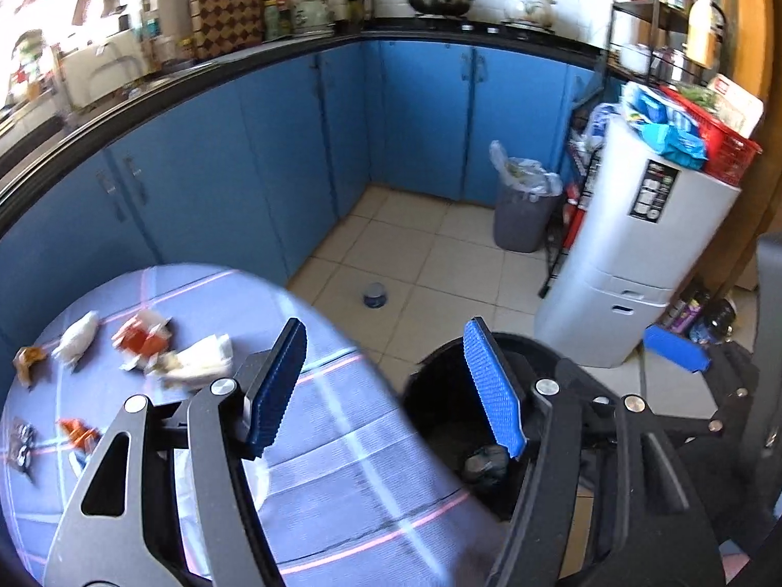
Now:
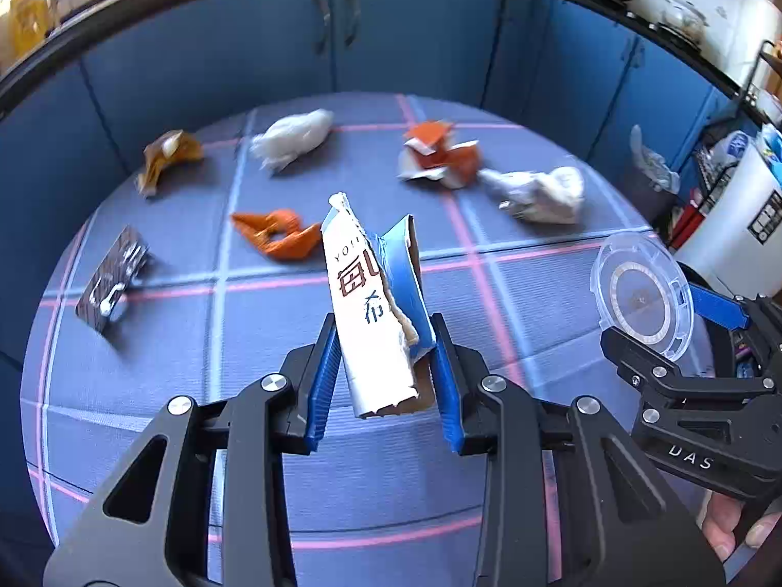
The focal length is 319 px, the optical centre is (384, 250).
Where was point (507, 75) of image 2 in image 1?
[354, 139]
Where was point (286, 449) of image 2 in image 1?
on the gripper
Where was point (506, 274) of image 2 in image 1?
hidden
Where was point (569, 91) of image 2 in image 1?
[421, 132]
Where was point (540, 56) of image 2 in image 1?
[384, 107]
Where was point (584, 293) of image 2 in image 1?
hidden
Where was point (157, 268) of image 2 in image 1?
[37, 436]
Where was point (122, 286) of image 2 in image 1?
[24, 447]
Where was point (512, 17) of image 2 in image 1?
[336, 82]
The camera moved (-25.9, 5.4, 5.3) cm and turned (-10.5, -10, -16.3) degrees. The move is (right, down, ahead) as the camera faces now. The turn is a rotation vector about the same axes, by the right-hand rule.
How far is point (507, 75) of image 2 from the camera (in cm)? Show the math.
Same point in image 1: (354, 139)
Lens distortion: too large to triangulate
Estimated depth ≈ 111.2 cm
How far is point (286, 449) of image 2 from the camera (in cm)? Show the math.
Same point in image 1: it moves with the camera, so can't triangulate
Estimated depth ≈ 6.4 cm
